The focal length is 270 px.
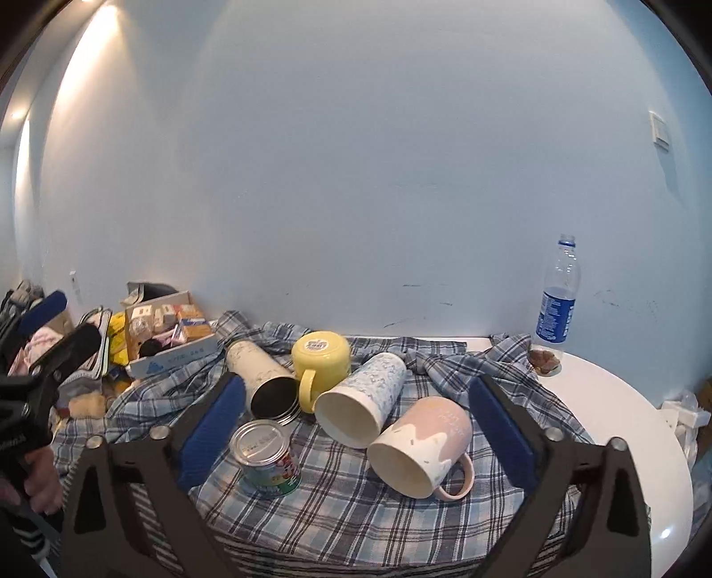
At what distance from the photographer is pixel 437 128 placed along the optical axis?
401mm

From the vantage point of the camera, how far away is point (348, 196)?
0.48m

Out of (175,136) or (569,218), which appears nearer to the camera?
(569,218)

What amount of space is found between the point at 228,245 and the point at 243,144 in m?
0.22

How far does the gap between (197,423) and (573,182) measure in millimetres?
635

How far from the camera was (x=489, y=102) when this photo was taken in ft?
1.18

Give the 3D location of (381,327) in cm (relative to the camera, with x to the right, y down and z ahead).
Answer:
(5.6, 6.2, 56.3)

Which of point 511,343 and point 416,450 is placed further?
point 511,343

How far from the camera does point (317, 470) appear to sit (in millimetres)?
277

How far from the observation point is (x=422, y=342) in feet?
1.73

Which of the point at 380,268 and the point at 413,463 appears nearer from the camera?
the point at 413,463

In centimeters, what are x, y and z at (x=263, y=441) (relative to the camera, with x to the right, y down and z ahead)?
(-9.3, 14.7, 24.1)

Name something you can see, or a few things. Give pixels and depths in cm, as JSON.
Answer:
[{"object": "loop handle", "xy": [469, 478], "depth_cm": 23.5}, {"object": "upright tin can", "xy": [267, 458], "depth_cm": 22.0}, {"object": "blue-speckled tumbler", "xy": [363, 403], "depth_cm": 28.1}, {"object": "cream steel flask", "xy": [263, 378], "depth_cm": 32.3}, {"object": "blue plaid cloth", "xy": [338, 511], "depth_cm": 22.1}]

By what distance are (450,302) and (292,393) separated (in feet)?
1.12

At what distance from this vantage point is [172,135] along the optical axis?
469 millimetres

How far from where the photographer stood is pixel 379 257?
511mm

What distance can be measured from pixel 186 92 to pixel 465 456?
872 mm

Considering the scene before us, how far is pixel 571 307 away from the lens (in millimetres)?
337
